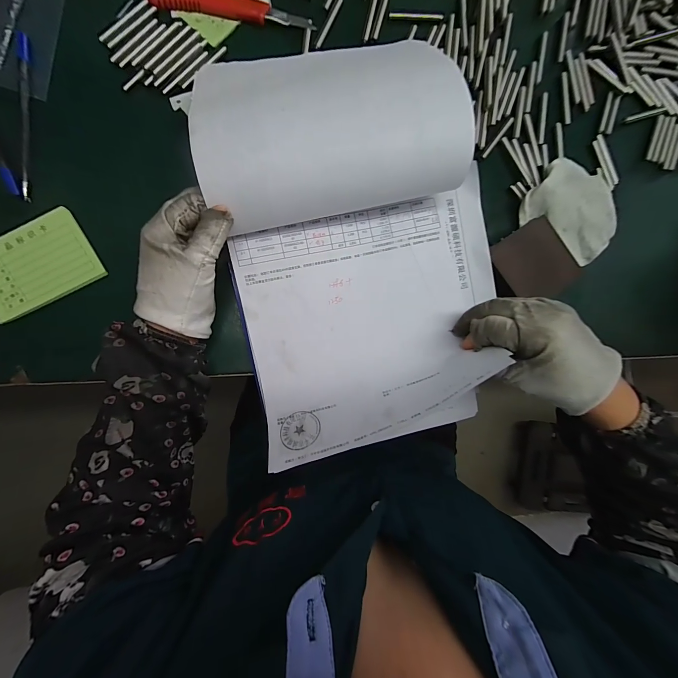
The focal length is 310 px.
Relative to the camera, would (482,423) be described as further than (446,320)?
Yes

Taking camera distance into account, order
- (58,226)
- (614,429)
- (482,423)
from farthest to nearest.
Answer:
(482,423)
(58,226)
(614,429)

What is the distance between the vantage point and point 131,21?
0.285 meters

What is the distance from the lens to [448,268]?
0.308m

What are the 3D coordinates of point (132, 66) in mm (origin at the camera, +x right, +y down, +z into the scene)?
(-190, -252, 282)

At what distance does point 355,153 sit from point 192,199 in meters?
0.136

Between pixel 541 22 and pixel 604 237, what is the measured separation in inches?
10.13

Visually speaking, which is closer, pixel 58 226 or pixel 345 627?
pixel 345 627

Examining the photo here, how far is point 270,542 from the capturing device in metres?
0.220

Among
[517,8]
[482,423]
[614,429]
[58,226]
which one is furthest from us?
[482,423]

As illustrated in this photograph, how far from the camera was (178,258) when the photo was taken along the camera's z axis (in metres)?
0.221

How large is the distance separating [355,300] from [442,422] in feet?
0.509

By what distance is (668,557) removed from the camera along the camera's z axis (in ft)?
0.770

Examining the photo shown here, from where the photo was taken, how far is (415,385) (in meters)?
0.268

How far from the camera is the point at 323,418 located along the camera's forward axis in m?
0.270

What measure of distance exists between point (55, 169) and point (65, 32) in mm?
122

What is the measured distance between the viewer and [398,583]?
0.195 meters

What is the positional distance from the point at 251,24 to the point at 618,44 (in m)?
0.411

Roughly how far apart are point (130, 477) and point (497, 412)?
4.008 feet

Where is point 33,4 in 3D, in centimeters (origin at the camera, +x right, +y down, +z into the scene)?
(-27.1, -29.6, 27.0)

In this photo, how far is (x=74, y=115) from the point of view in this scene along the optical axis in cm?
28.1

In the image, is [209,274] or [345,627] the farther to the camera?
[209,274]

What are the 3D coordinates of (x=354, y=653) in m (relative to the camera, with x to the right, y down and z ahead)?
(0.008, 0.163, 0.158)
